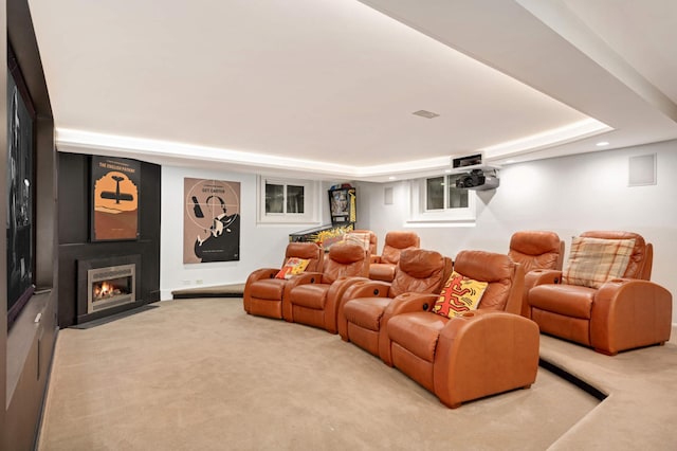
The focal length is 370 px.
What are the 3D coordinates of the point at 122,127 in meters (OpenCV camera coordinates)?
(-2.54, -1.15, 4.38)

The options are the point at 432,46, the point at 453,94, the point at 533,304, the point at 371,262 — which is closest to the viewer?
the point at 432,46

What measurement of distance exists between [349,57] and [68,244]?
439 cm

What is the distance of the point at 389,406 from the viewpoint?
2.55 m

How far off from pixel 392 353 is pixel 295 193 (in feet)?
17.9

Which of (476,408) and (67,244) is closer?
(476,408)

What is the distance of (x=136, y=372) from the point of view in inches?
125

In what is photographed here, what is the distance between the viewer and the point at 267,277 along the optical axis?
5336mm

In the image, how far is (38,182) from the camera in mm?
3232

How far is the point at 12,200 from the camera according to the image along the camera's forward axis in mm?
1853

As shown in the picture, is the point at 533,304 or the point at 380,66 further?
the point at 533,304

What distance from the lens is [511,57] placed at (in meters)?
2.23

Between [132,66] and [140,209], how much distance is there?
3.48m

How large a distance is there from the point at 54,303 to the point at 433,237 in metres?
5.83

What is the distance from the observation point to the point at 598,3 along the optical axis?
2.00m

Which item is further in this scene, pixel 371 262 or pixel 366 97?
pixel 371 262

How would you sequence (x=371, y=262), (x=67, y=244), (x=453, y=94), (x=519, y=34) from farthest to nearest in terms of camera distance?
1. (x=371, y=262)
2. (x=67, y=244)
3. (x=453, y=94)
4. (x=519, y=34)

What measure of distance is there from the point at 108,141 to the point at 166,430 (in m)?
3.89

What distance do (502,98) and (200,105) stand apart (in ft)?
9.49

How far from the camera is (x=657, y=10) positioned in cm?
206

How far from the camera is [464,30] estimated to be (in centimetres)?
192

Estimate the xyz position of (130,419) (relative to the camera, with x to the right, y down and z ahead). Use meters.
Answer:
(-1.33, 1.25, 2.39)

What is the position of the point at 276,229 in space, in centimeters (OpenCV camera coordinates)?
(-128, 8, 771)
